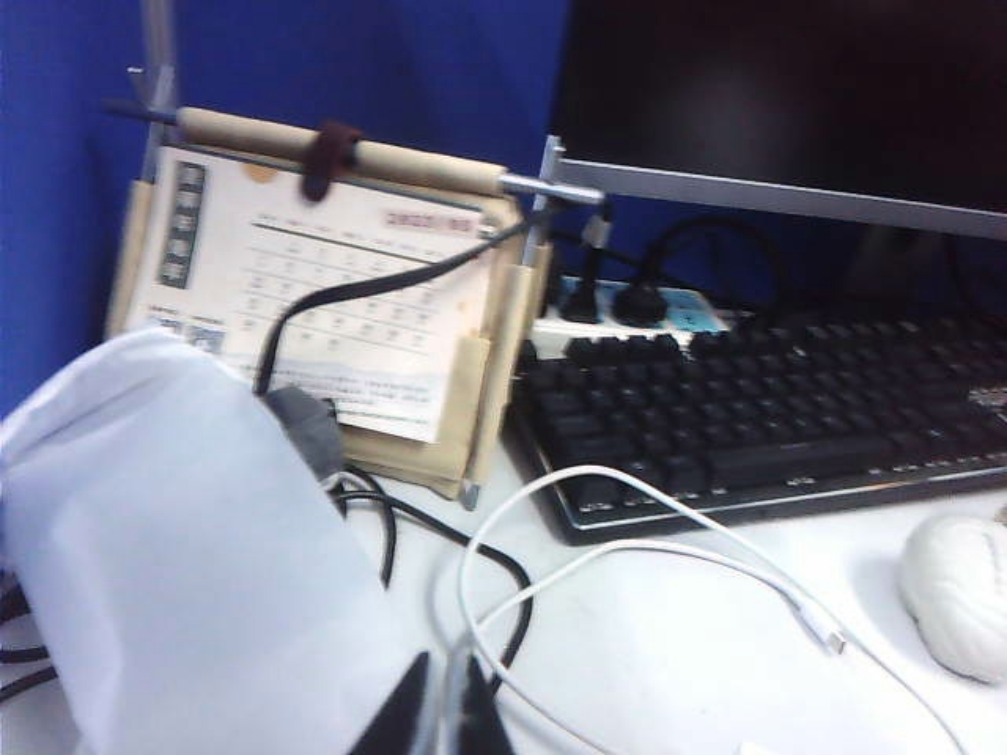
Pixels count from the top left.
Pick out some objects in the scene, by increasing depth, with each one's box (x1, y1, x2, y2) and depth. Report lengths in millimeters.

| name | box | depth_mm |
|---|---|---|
| white plastic bag | [0, 330, 415, 755] | 227 |
| black cable | [0, 667, 57, 705] | 239 |
| black cable | [332, 491, 532, 694] | 292 |
| white computer mouse | [898, 516, 1007, 683] | 304 |
| white charging cable | [458, 466, 966, 755] | 318 |
| black cable | [330, 464, 398, 588] | 334 |
| desk calendar | [127, 148, 491, 442] | 345 |
| black keyboard | [508, 319, 1007, 543] | 387 |
| computer monitor | [552, 0, 1007, 239] | 396 |
| black power plug | [612, 280, 669, 327] | 478 |
| black cable | [560, 201, 612, 324] | 480 |
| black cable | [637, 215, 787, 310] | 483 |
| white power strip | [532, 278, 727, 359] | 520 |

